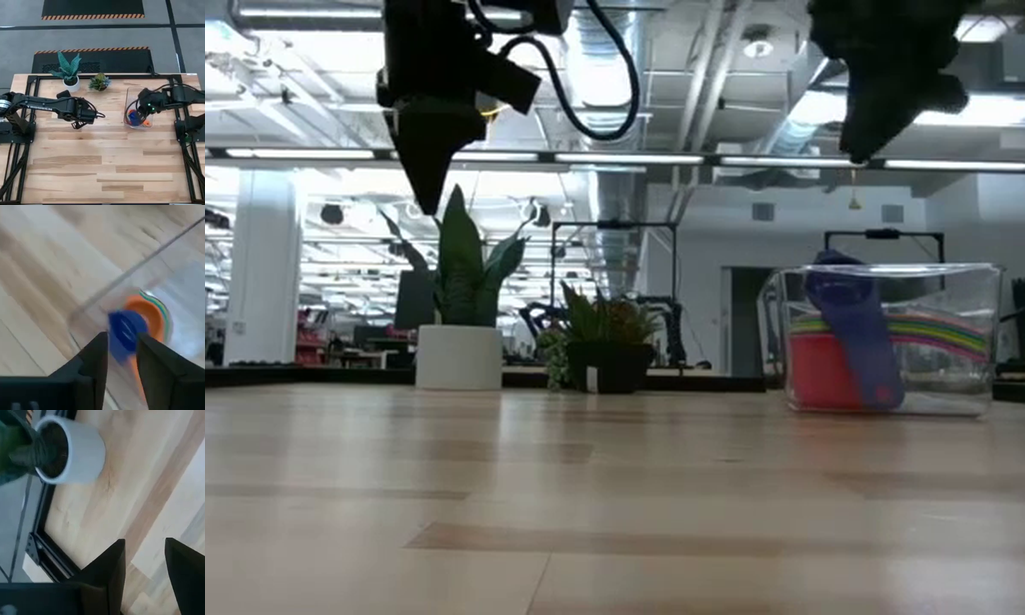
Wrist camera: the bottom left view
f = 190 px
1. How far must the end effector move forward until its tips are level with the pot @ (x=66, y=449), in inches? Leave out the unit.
7.4
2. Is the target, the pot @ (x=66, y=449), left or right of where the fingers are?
left
